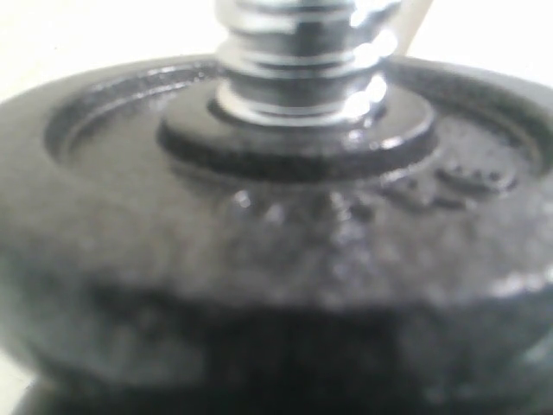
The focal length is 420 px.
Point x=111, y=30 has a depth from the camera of 6.7 inches.
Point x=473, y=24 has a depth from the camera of 7.7 inches.
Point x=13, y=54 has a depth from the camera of 6.4 inches.
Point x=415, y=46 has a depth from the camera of 7.5 inches.
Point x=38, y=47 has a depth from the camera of 6.5 inches.
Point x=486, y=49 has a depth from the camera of 7.9 inches.
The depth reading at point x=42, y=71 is 6.5 inches.
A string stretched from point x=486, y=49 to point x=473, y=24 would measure 0.5 inches.
